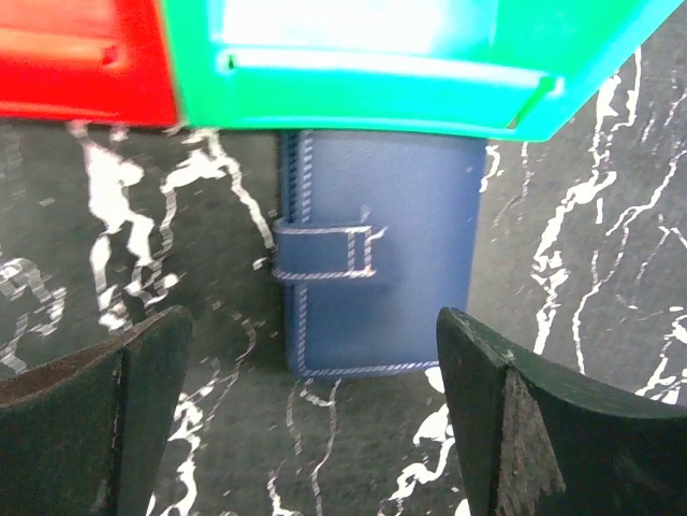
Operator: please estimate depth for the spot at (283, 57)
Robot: 12.1 cm
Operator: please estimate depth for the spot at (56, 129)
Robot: 15.8 cm
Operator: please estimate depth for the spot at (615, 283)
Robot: 22.2 cm
